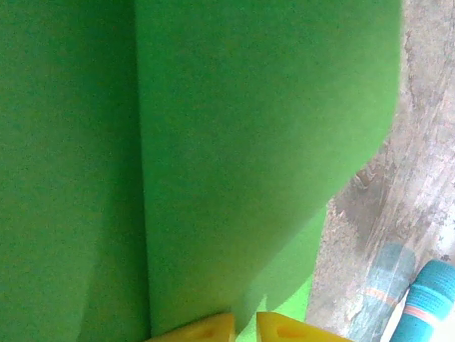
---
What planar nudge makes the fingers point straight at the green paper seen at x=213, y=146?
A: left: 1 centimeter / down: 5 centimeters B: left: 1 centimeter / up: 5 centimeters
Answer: B
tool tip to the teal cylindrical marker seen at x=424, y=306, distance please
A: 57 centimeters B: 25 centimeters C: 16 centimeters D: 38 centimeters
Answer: D
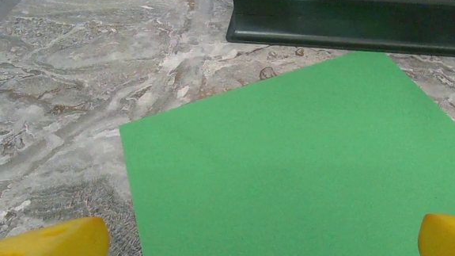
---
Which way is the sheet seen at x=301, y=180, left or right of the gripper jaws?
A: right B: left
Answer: A
